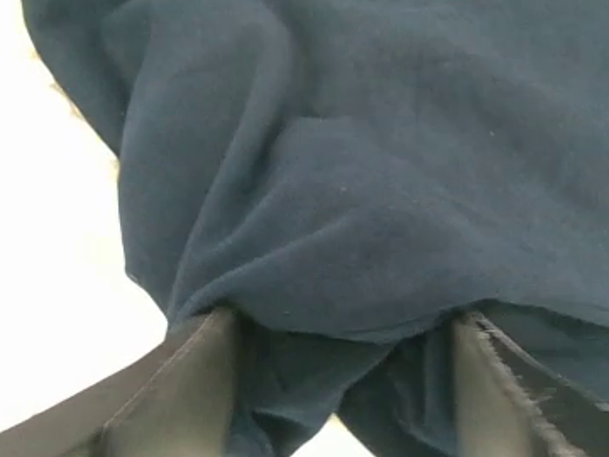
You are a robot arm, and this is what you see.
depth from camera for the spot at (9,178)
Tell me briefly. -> Roughly 278 mm.
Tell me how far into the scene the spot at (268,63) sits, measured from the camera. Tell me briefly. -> 192 mm.
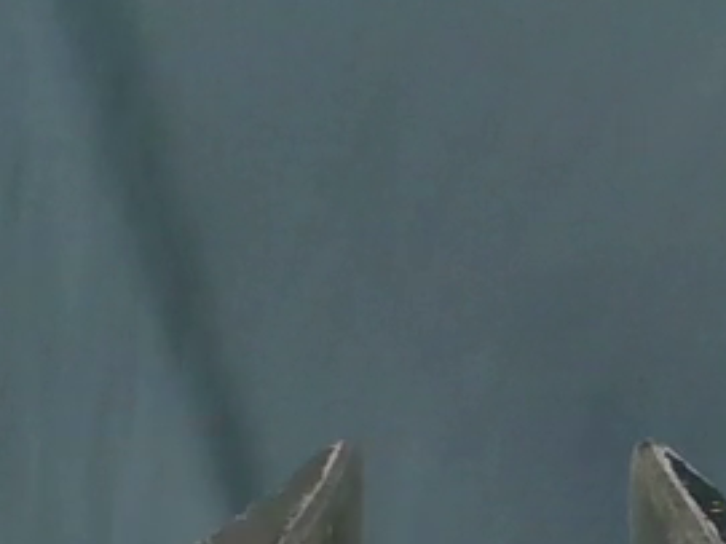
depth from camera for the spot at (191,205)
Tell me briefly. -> Roughly 285 mm.
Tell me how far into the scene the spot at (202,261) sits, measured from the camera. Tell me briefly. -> 286 mm.
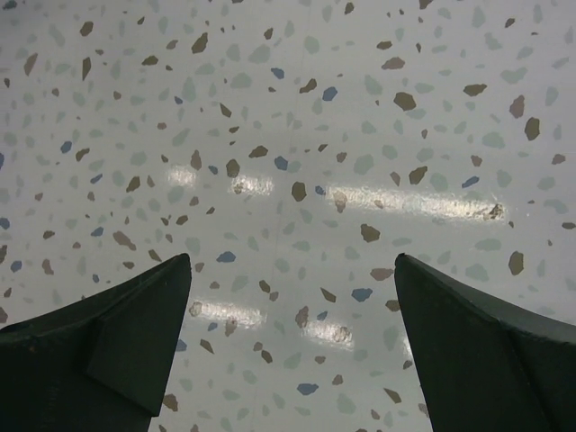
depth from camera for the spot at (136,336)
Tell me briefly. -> Roughly 98 mm.
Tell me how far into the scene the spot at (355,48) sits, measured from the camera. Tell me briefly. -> 340 mm.
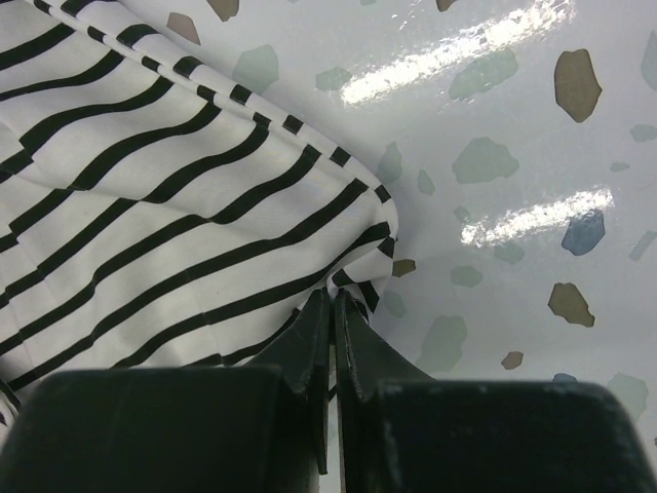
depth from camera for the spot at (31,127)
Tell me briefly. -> Roughly 145 mm.
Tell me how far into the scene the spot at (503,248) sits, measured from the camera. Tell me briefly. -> 138 mm.
